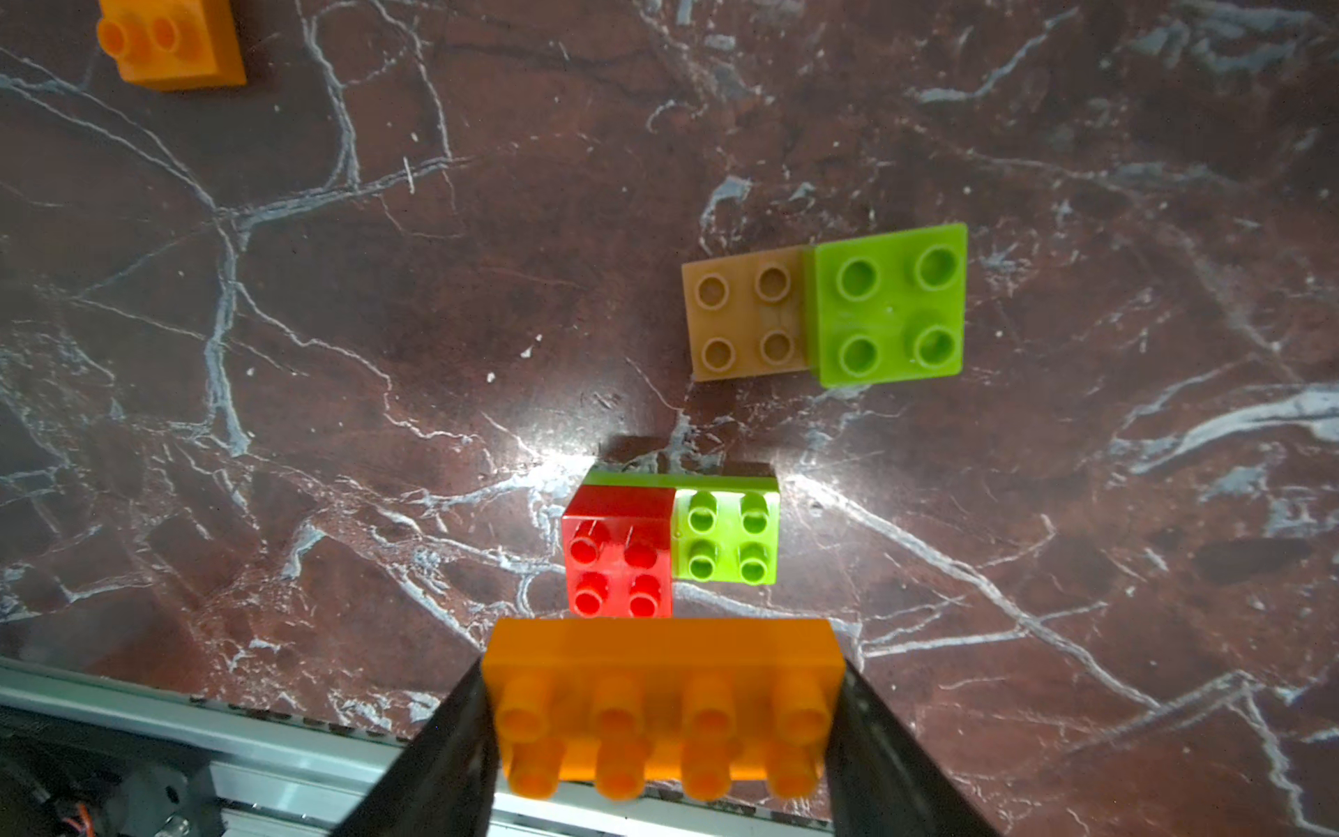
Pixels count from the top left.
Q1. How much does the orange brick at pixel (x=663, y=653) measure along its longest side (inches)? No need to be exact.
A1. 2in.

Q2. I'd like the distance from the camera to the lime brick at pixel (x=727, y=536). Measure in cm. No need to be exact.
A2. 15cm.

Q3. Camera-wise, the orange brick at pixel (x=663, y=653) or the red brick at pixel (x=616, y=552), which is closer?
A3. The orange brick.

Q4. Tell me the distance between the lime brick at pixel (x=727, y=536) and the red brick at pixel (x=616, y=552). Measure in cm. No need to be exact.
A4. 4cm.

